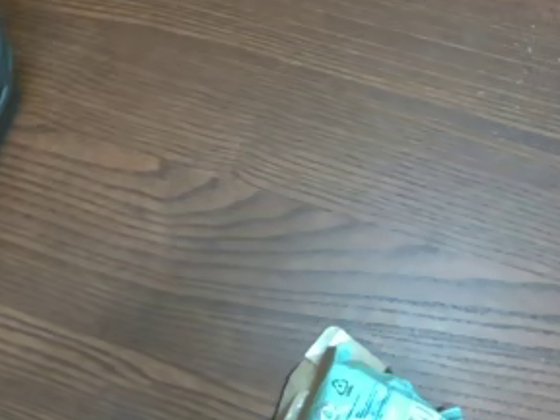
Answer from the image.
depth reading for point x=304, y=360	38.8 cm
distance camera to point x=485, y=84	43.0 cm
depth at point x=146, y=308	39.4 cm
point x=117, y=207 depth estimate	40.8 cm
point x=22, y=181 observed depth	41.0 cm
